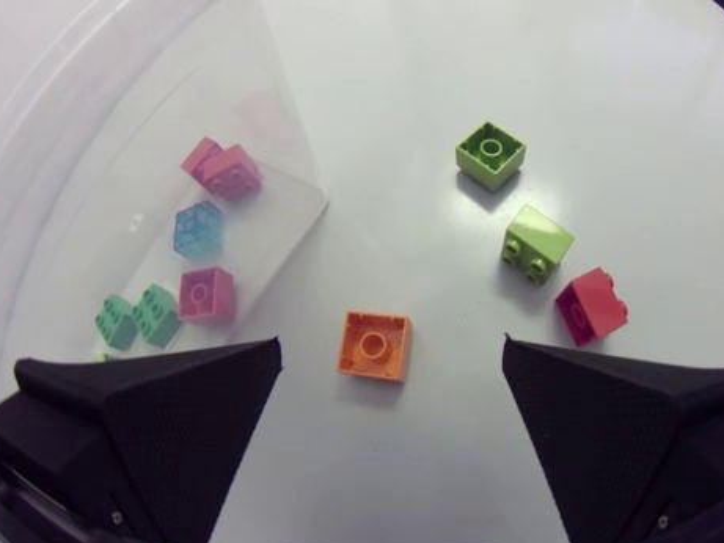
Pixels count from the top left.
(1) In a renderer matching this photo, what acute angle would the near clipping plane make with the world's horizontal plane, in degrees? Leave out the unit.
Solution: 25
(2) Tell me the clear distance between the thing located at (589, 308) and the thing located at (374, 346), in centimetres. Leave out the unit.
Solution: 8
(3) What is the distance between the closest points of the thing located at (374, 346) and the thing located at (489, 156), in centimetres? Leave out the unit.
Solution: 9
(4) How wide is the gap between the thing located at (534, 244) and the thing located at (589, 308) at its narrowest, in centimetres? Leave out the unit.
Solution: 1
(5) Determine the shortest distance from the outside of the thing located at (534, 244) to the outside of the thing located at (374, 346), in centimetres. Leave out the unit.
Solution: 6
